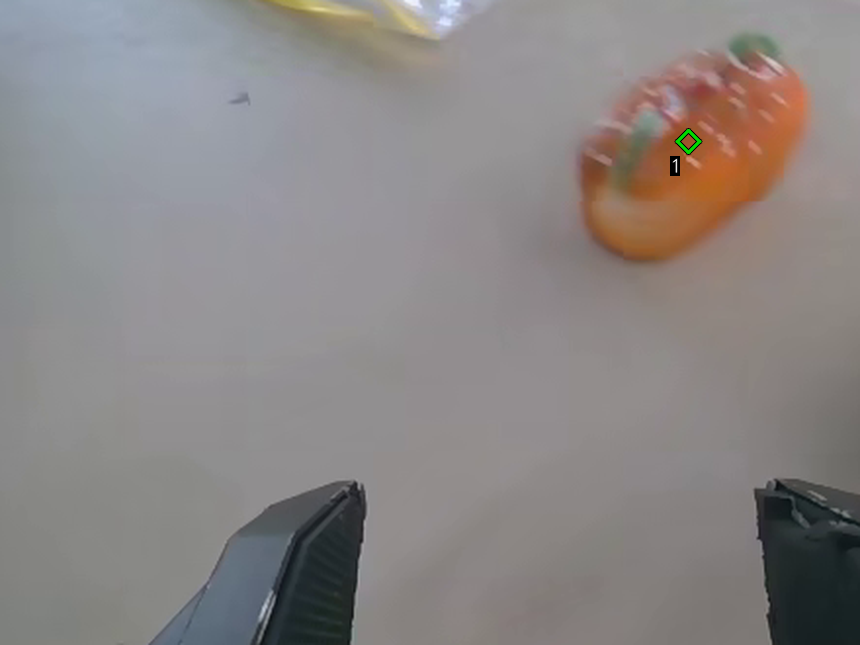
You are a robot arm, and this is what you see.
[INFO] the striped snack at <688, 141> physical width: 43 millimetres.
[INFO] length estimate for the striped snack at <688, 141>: 73 millimetres.
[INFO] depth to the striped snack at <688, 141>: 196 millimetres.
